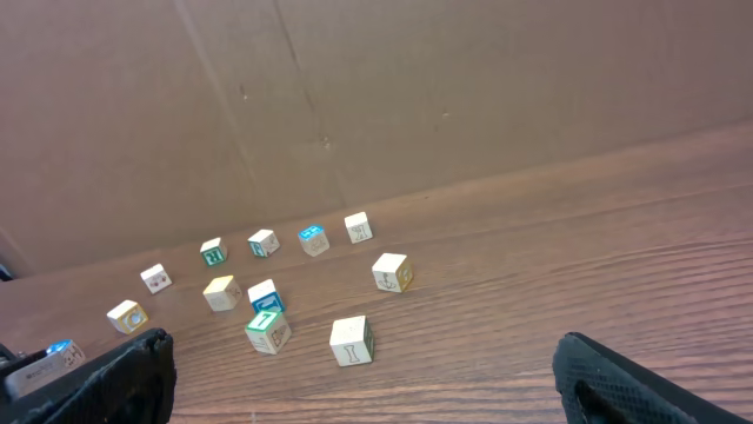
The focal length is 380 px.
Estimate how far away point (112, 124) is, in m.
0.657
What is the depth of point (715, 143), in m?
0.499
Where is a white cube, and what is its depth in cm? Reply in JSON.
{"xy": [351, 339], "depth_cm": 32.6}
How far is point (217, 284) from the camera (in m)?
0.477
